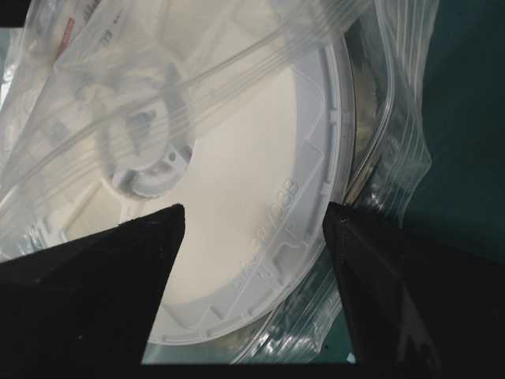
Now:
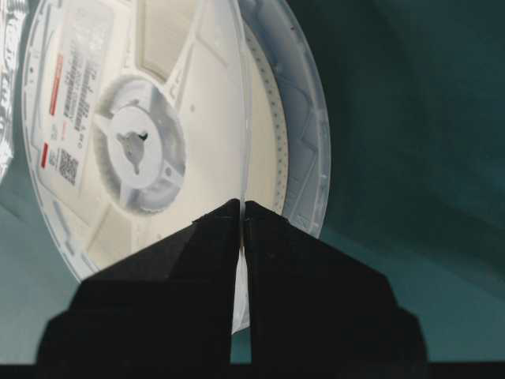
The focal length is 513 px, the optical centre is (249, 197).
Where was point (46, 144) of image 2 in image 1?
out of view
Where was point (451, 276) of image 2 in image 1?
out of view
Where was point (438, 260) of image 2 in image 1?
out of view
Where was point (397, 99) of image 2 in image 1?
out of view
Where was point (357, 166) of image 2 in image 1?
out of view
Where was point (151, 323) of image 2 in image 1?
on the gripper
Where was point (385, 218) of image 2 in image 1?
out of view
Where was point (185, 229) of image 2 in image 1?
on the gripper
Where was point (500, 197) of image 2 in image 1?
out of view
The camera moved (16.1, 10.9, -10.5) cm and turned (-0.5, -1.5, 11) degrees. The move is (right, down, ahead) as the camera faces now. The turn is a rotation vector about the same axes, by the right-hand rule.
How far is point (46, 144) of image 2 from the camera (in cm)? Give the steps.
Same point in image 1: out of view, so can't triangulate
Depth ≈ 25.7 cm
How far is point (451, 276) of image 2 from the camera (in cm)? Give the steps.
Same point in image 1: out of view, so can't triangulate
Depth ≈ 16.1 cm
